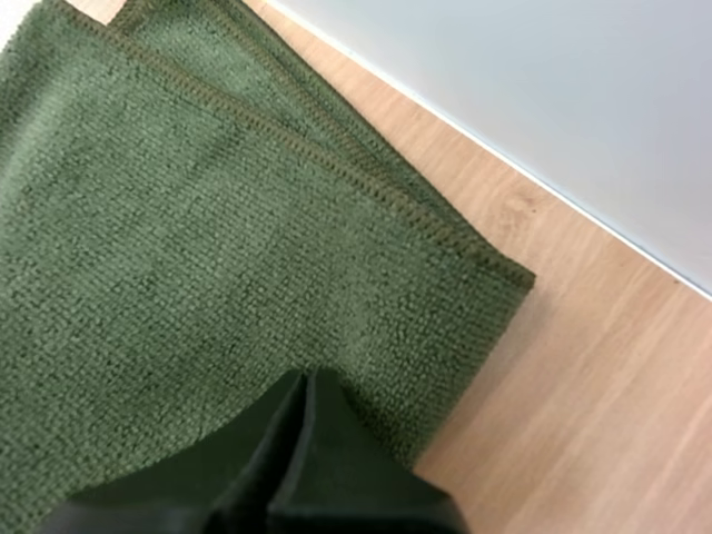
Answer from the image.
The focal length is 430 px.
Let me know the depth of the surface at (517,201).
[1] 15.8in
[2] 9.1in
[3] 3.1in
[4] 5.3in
4
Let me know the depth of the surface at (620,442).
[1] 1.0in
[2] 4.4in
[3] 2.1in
2
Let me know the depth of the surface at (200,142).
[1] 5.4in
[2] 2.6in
1
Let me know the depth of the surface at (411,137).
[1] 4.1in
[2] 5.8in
2
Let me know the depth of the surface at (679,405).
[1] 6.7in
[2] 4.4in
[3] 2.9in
2
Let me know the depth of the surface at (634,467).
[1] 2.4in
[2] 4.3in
2
